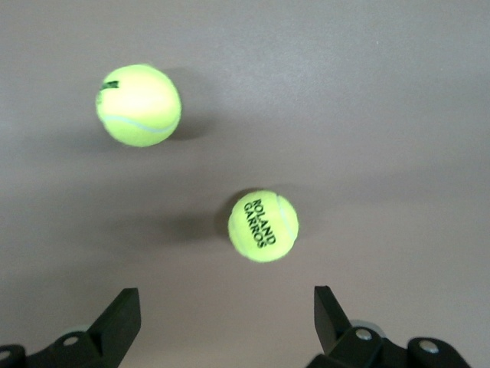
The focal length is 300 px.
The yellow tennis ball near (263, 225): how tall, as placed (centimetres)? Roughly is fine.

~6 centimeters.

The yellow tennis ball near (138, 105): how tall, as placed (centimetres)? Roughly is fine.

~6 centimeters.

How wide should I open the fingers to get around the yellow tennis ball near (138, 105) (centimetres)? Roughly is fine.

~6 centimeters.

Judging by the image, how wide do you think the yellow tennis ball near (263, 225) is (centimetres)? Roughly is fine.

~6 centimeters.

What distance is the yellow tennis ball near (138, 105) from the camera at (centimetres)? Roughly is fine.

~23 centimeters.

